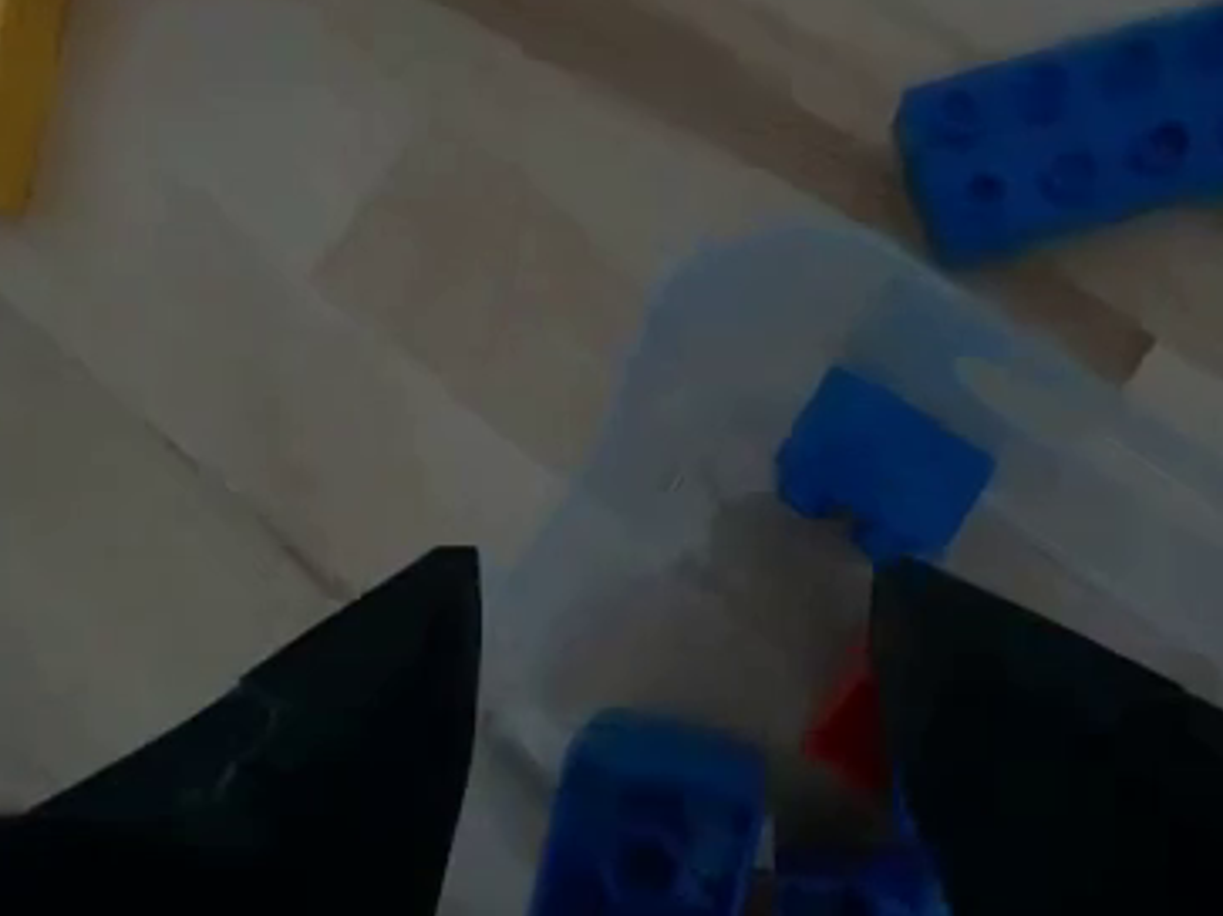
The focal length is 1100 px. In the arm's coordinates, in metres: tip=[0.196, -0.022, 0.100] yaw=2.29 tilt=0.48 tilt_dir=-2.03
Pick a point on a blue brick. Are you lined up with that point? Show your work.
Blue brick: pixel (870, 463)
Going straight down, the gripper lands at: (749, 542)
Gap right in the picture ≈ 0.021 m
Gap up in the picture ≈ 0.015 m
Picture right, in the arm's axes = (cos(yaw), sin(yaw)) = (cos(2.29), sin(2.29)) = (-0.659, 0.752)
Picture up, in the arm's axes = (-sin(yaw), cos(yaw)) = (-0.752, -0.659)
Move = gap right × picture right + gap up × picture up = 0.021 × (-0.659, 0.752) + 0.015 × (-0.752, -0.659) = (-0.025, 0.006) m
Goal = tip + move = (0.196, -0.022) + (-0.025, 0.006) = (0.171, -0.016) m
Distance to move = √((-0.025)² + 0.006²) = 0.026 m
Lined up (within 0.02 m)? 0.026 ≥ 0.02, so no
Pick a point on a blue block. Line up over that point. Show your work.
Blue block: pixel (1120, 126)
Going straight down, the gripper lands at: (749, 542)
Gap right in the picture ≈ 0.068 m
Gap up in the picture ≈ 0.076 m
Picture right, in the arm's axes = (cos(yaw), sin(yaw)) = (cos(2.29), sin(2.29)) = (-0.659, 0.752)
Picture up, in the arm's axes = (-sin(yaw), cos(yaw)) = (-0.752, -0.659)
Move = gap right × picture right + gap up × picture up = 0.068 × (-0.659, 0.752) + 0.076 × (-0.752, -0.659) = (-0.102, 0.001) m
Goal = tip + move = (0.196, -0.022) + (-0.102, 0.001) = (0.094, -0.021) m
Distance to move = √((-0.102)² + 0.001²) = 0.102 m
Lined up already (within 0.02 m)? 0.102 ≥ 0.02, so no
